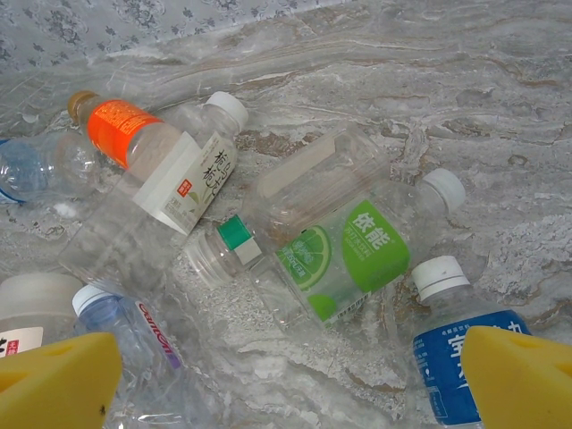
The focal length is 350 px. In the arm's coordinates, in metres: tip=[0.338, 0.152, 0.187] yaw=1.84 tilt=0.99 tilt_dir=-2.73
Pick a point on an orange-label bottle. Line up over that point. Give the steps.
Orange-label bottle: pixel (116, 125)
Going straight down, the gripper lands at: (345, 389)
Gap right in the picture ≈ -0.179 m
Gap up in the picture ≈ 0.215 m
Picture right, in the arm's axes = (cos(yaw), sin(yaw)) = (cos(1.84), sin(1.84)) = (-0.266, 0.964)
Picture up, in the arm's axes = (-sin(yaw), cos(yaw)) = (-0.964, -0.266)
Move = gap right * picture right + gap up * picture up = -0.179 * (-0.266, 0.964) + 0.215 * (-0.964, -0.266) = (-0.160, -0.230) m
Goal = tip + move = (0.338, 0.152) + (-0.160, -0.230) = (0.178, -0.078) m
Length of the move = sqrt((-0.160)^2 + (-0.230)^2) = 0.280 m
Lined up before moving (within 0.02 m)? 0.280 >= 0.02, so no
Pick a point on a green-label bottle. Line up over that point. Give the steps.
Green-label bottle: pixel (349, 250)
Going straight down, the gripper lands at: (345, 389)
Gap right in the picture ≈ 0.014 m
Gap up in the picture ≈ 0.076 m
Picture right, in the arm's axes = (cos(yaw), sin(yaw)) = (cos(1.84), sin(1.84)) = (-0.266, 0.964)
Picture up, in the arm's axes = (-sin(yaw), cos(yaw)) = (-0.964, -0.266)
Move = gap right * picture right + gap up * picture up = 0.014 * (-0.266, 0.964) + 0.076 * (-0.964, -0.266) = (-0.077, -0.007) m
Goal = tip + move = (0.338, 0.152) + (-0.077, -0.007) = (0.261, 0.145) m
Length of the move = sqrt((-0.077)^2 + (-0.007)^2) = 0.077 m
Lined up before moving (within 0.02 m)? 0.077 >= 0.02, so no
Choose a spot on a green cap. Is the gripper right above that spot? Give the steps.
Green cap: pixel (234, 234)
Going straight down, the gripper lands at: (345, 389)
Gap right in the picture ≈ -0.066 m
Gap up in the picture ≈ 0.100 m
Picture right, in the arm's axes = (cos(yaw), sin(yaw)) = (cos(1.84), sin(1.84)) = (-0.266, 0.964)
Picture up, in the arm's axes = (-sin(yaw), cos(yaw)) = (-0.964, -0.266)
Move = gap right * picture right + gap up * picture up = -0.066 * (-0.266, 0.964) + 0.100 * (-0.964, -0.266) = (-0.079, -0.090) m
Goal = tip + move = (0.338, 0.152) + (-0.079, -0.090) = (0.259, 0.062) m
Length of the move = sqrt((-0.079)^2 + (-0.090)^2) = 0.120 m
Lined up (within 0.02 m)? 0.120 >= 0.02, so no
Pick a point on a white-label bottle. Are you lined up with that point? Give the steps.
White-label bottle: pixel (192, 179)
Going straight down, the gripper lands at: (345, 389)
Gap right in the picture ≈ -0.104 m
Gap up in the picture ≈ 0.153 m
Picture right, in the arm's axes = (cos(yaw), sin(yaw)) = (cos(1.84), sin(1.84)) = (-0.266, 0.964)
Picture up, in the arm's axes = (-sin(yaw), cos(yaw)) = (-0.964, -0.266)
Move = gap right * picture right + gap up * picture up = -0.104 * (-0.266, 0.964) + 0.153 * (-0.964, -0.266) = (-0.120, -0.141) m
Goal = tip + move = (0.338, 0.152) + (-0.120, -0.141) = (0.218, 0.011) m
Length of the move = sqrt((-0.120)^2 + (-0.141)^2) = 0.185 m
Lined up (within 0.02 m)? 0.185 >= 0.02, so no
